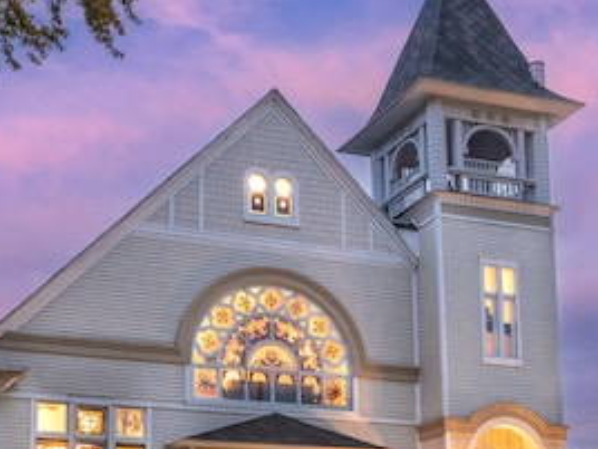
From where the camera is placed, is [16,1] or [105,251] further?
[105,251]

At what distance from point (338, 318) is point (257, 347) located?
1.81 metres

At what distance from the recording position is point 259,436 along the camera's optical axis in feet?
79.2

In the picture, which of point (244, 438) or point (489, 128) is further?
point (489, 128)

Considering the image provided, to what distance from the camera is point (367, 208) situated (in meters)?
27.6

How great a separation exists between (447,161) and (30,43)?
17700 millimetres

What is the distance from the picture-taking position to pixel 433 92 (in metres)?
28.2

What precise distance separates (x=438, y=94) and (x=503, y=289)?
4.21 meters

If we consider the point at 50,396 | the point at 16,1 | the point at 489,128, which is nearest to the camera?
the point at 16,1

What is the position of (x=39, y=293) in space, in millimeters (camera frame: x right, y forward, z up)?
(-4620, 23871, -1224)

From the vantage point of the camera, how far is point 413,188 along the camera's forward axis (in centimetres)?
2875

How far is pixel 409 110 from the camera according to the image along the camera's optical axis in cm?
2908

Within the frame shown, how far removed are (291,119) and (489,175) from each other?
14.4 ft

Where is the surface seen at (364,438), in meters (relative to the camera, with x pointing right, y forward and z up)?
(1.28, 26.15, -4.15)

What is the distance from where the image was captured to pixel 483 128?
28928mm

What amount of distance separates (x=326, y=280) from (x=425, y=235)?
2.44 m

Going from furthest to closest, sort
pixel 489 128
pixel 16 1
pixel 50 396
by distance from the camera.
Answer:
pixel 489 128 → pixel 50 396 → pixel 16 1

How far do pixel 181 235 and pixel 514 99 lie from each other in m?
7.92

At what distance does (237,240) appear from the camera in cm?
2614

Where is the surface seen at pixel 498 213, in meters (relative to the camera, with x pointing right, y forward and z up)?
(4.09, 28.16, 0.22)

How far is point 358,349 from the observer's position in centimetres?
2662

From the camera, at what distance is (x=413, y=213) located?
28290mm
